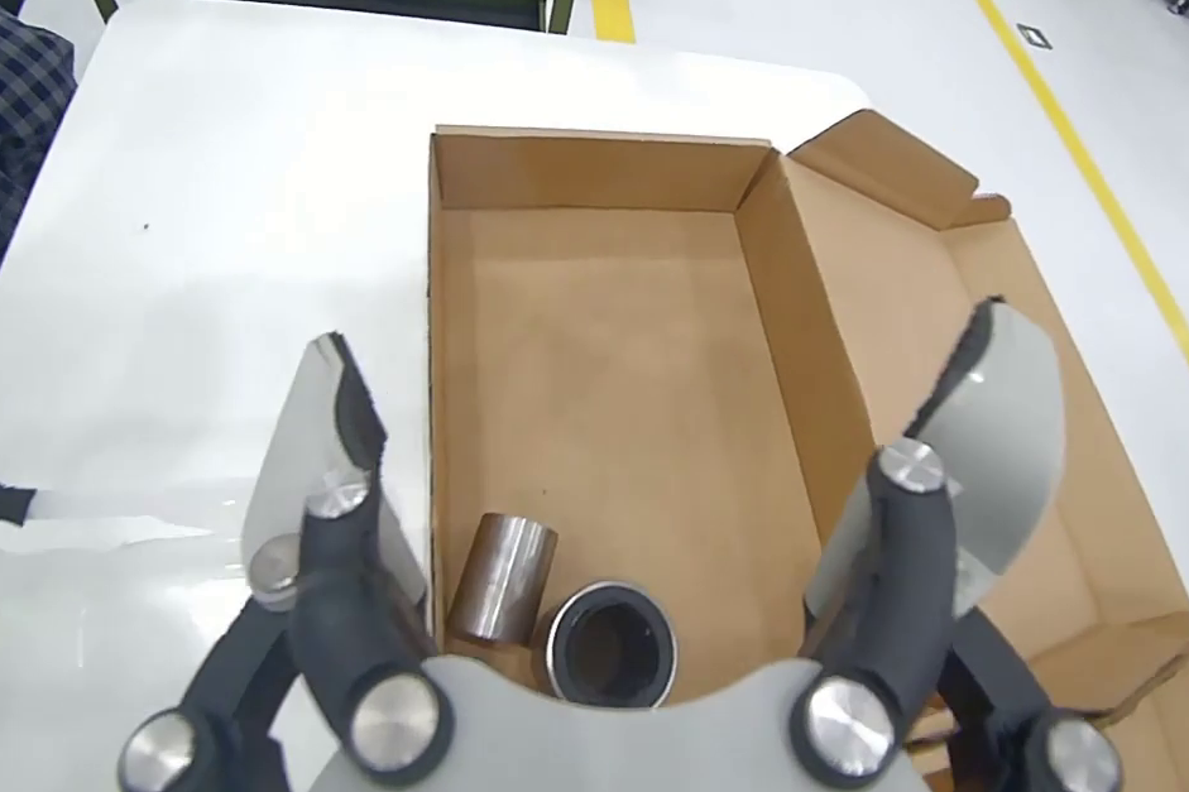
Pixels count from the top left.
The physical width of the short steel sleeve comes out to 35 mm.
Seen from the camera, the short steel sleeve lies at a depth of 258 mm.
